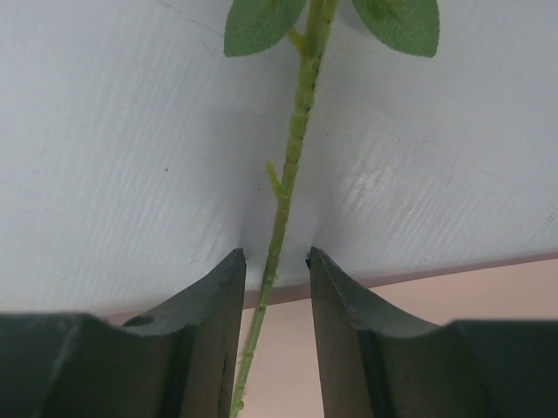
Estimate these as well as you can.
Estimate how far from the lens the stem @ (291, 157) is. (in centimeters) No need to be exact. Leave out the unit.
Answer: 13
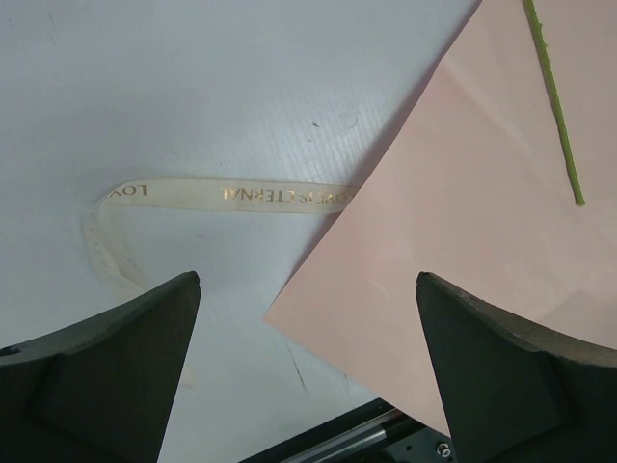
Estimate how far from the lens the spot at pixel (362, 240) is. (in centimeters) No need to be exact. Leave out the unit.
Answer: 33
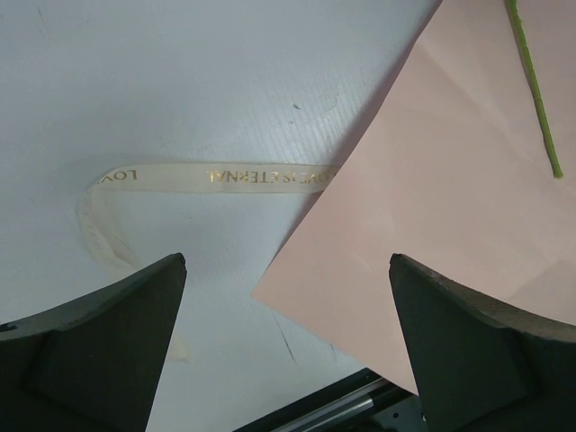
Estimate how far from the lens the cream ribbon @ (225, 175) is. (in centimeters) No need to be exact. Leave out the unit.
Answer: 29
